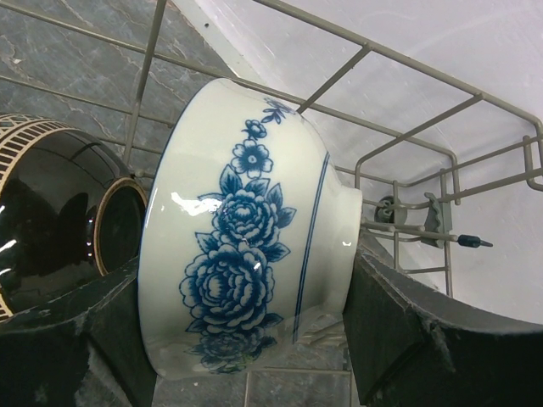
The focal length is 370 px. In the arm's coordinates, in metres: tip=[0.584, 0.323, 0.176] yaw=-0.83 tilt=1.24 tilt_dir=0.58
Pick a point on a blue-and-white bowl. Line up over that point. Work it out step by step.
Blue-and-white bowl: at (251, 226)
Going straight down, the gripper lands at: (254, 245)
Offset right in the picture ≈ -0.022 m
Offset up in the picture ≈ -0.005 m (as if seen from straight overhead; perspective puts the point's pixel above the landing spot)
Picture right, in the arm's axes = (cos(yaw), sin(yaw)) = (cos(-0.83), sin(-0.83)) = (0.675, -0.738)
Picture up, in the arm's axes = (-sin(yaw), cos(yaw)) = (0.738, 0.675)
Move = offset right × picture right + offset up × picture up = -0.022 × (0.675, -0.738) + (-0.005) × (0.738, 0.675) = (-0.019, 0.013) m
Target = tip + move = (0.584, 0.323) + (-0.019, 0.013) = (0.565, 0.336) m
Length of the move = √((-0.019)² + 0.013²) = 0.023 m
Already lined up (within 0.02 m)? 0.023 ≥ 0.02, so no
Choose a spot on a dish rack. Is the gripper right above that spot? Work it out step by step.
Dish rack: at (386, 226)
Going straight down, the gripper lands at: (254, 245)
Offset right in the picture ≈ 0.191 m
Offset up in the picture ≈ 0.057 m
Picture right, in the arm's axes = (cos(yaw), sin(yaw)) = (cos(-0.83), sin(-0.83)) = (0.675, -0.738)
Picture up, in the arm's axes = (-sin(yaw), cos(yaw)) = (0.738, 0.675)
Move = offset right × picture right + offset up × picture up = 0.191 × (0.675, -0.738) + 0.057 × (0.738, 0.675) = (0.171, -0.102) m
Target = tip + move = (0.584, 0.323) + (0.171, -0.102) = (0.755, 0.221) m
Length of the move = √(0.171² + (-0.102)²) = 0.199 m
Lined up (within 0.02 m)? 0.199 ≥ 0.02, so no
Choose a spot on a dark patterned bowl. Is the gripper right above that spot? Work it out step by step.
Dark patterned bowl: at (24, 201)
Going straight down, the gripper lands at: (254, 245)
Offset right in the picture ≈ -0.087 m
Offset up in the picture ≈ 0.015 m
Picture right, in the arm's axes = (cos(yaw), sin(yaw)) = (cos(-0.83), sin(-0.83)) = (0.675, -0.738)
Picture up, in the arm's axes = (-sin(yaw), cos(yaw)) = (0.738, 0.675)
Move = offset right × picture right + offset up × picture up = -0.087 × (0.675, -0.738) + 0.015 × (0.738, 0.675) = (-0.048, 0.074) m
Target = tip + move = (0.584, 0.323) + (-0.048, 0.074) = (0.536, 0.397) m
Length of the move = √((-0.048)² + 0.074²) = 0.088 m
Lined up (within 0.02 m)? 0.088 ≥ 0.02, so no
